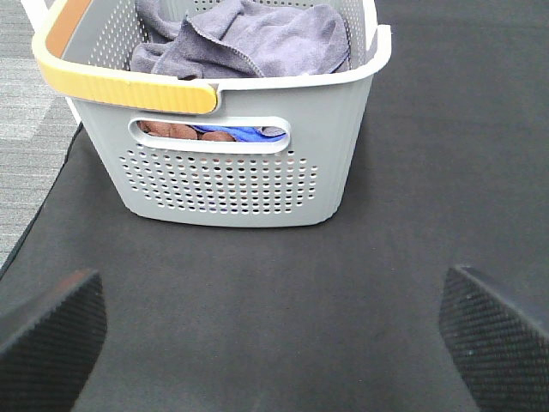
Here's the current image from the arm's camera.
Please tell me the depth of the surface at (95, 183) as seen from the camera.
47.0 cm
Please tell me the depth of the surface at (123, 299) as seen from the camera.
38.3 cm
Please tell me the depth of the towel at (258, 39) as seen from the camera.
51.2 cm
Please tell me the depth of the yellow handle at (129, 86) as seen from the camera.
28.0 cm
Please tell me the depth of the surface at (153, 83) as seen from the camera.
27.6 cm
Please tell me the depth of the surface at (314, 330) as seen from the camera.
36.7 cm
